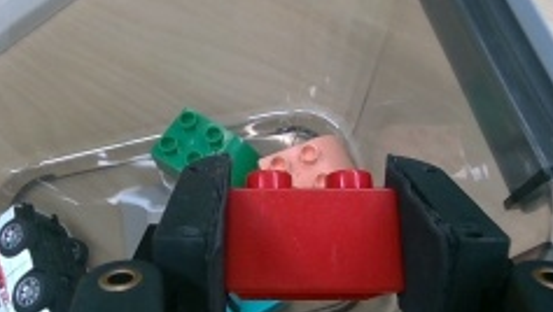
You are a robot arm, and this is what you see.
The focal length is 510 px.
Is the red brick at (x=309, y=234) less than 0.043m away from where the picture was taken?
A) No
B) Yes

A

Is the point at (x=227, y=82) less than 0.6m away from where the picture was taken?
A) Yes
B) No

A

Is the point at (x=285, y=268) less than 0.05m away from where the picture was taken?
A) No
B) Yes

A

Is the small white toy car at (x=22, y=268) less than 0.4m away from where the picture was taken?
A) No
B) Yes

B

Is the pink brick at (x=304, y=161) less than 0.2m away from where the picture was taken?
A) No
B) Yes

A

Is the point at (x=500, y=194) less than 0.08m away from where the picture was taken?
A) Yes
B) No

B

